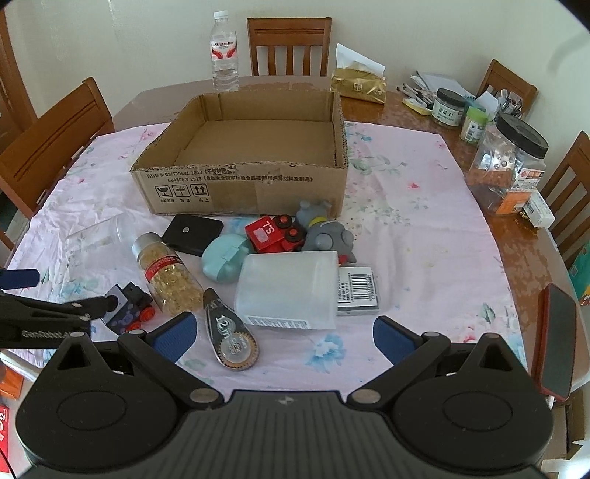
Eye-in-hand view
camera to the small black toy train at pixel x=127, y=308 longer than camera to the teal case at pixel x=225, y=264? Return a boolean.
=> false
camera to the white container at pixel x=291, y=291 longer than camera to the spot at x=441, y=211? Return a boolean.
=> false
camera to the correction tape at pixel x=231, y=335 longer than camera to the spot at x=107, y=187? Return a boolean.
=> false
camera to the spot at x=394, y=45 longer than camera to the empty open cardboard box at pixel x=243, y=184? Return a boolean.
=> true
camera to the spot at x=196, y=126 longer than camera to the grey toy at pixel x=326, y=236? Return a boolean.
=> true
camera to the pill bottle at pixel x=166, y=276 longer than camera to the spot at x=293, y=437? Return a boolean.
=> true
